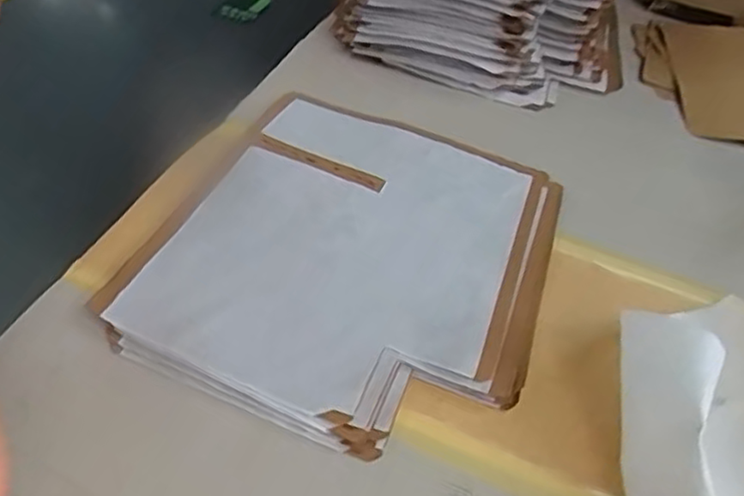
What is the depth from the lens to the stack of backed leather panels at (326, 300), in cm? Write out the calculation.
Edges: (130, 258), (520, 395)
Actual size parallel to the image plane ≈ 24.1 cm
Size in pixels = sqrt((520 - 130)^2 + (395 - 258)^2) = 413 px
Focal length ≈ 680 px
Depth = focal length * actual size / size in pixels = 680 * 24.1 / 413 = 39.7 cm
